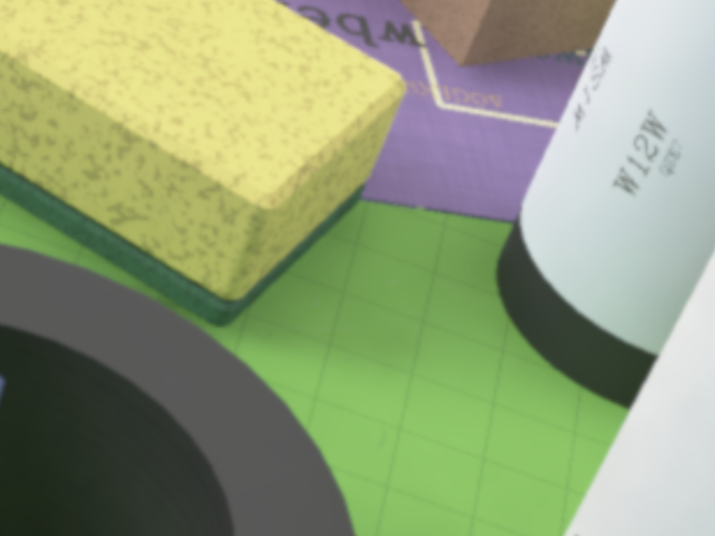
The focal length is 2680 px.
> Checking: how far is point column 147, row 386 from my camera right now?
Approx. 412 mm.
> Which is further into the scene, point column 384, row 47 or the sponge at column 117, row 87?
Point column 384, row 47.
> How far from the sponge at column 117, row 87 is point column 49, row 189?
Approx. 25 mm.
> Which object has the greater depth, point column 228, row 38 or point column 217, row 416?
Point column 228, row 38.
